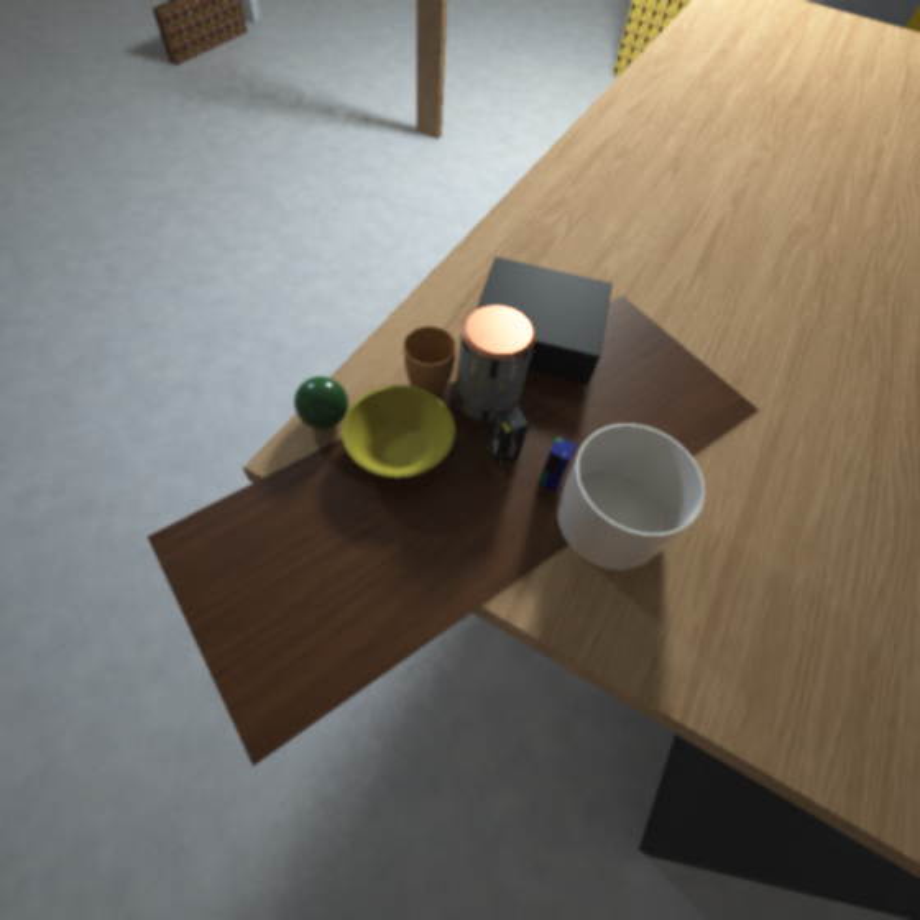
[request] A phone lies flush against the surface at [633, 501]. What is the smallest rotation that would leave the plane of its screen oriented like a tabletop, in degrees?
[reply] Approx. 0 degrees.
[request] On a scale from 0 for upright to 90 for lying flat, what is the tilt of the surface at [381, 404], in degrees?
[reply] Approx. 41 degrees.
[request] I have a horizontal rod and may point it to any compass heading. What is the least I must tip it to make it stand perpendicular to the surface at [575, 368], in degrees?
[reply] Approx. 0 degrees.
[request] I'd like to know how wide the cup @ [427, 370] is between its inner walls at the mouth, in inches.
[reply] Approx. 2 inches.
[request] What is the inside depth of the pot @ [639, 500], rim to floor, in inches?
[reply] Approx. 3 inches.
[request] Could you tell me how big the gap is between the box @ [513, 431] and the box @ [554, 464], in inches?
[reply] Approx. 1 inch.
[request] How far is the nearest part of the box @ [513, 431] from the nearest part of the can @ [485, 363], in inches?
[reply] Approx. 1 inch.
